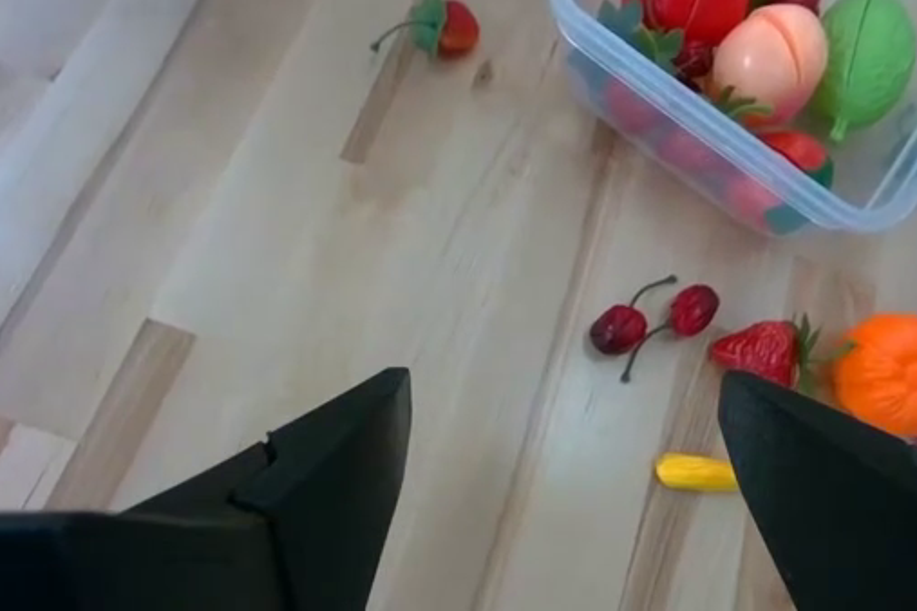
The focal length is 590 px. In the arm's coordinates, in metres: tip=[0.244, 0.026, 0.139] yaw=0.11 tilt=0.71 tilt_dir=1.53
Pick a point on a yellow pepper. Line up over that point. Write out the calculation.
Yellow pepper: pixel (688, 472)
Where the gripper would land: (498, 454)
Offset right in the picture ≈ 0.078 m
Offset up in the picture ≈ -0.008 m
Picture right, in the arm's axes = (cos(yaw), sin(yaw)) = (cos(0.11), sin(0.11)) = (0.994, 0.110)
Picture up, in the arm's axes = (-sin(yaw), cos(yaw)) = (-0.110, 0.994)
Move = offset right · picture right + offset up · picture up = 0.078 · (0.994, 0.110) + (-0.008) · (-0.110, 0.994) = (0.078, 0.001) m
New position = tip + move = (0.244, 0.026) + (0.078, 0.001) = (0.322, 0.027) m
Distance to move = √(0.078² + 0.001²) = 0.078 m
Lined up before moving (within 0.02 m)? 0.078 ≥ 0.02, so no
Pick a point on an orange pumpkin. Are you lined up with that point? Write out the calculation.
Orange pumpkin: pixel (901, 373)
Where the gripper would land: (498, 454)
Offset right in the picture ≈ 0.159 m
Offset up in the picture ≈ 0.029 m
Picture right, in the arm's axes = (cos(yaw), sin(yaw)) = (cos(0.11), sin(0.11)) = (0.994, 0.110)
Picture up, in the arm's axes = (-sin(yaw), cos(yaw)) = (-0.110, 0.994)
Move = offset right · picture right + offset up · picture up = 0.159 · (0.994, 0.110) + 0.029 · (-0.110, 0.994) = (0.155, 0.046) m
New position = tip + move = (0.244, 0.026) + (0.155, 0.046) = (0.399, 0.072) m
Distance to move = √(0.155² + 0.046²) = 0.162 m
Lined up (within 0.02 m)? 0.162 ≥ 0.02, so no
